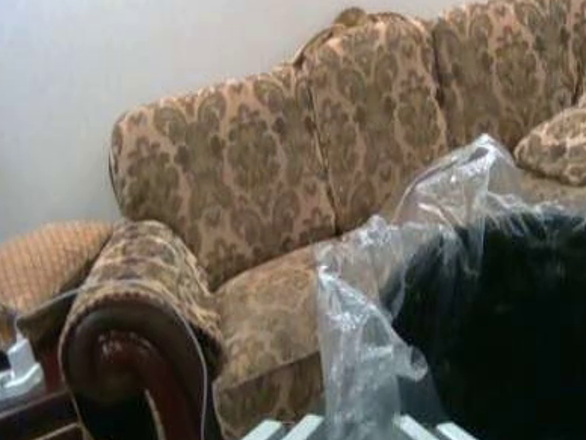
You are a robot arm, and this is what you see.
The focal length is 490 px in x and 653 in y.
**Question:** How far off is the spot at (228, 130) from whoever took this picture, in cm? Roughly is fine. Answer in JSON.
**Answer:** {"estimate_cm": 185}

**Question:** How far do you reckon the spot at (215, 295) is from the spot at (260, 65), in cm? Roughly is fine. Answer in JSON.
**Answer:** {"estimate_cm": 81}

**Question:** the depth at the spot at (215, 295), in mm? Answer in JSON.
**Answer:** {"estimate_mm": 1744}

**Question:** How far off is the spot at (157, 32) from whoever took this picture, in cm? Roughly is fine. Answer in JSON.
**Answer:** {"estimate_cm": 204}

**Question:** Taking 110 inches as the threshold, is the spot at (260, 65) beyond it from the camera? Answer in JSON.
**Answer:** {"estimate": false}

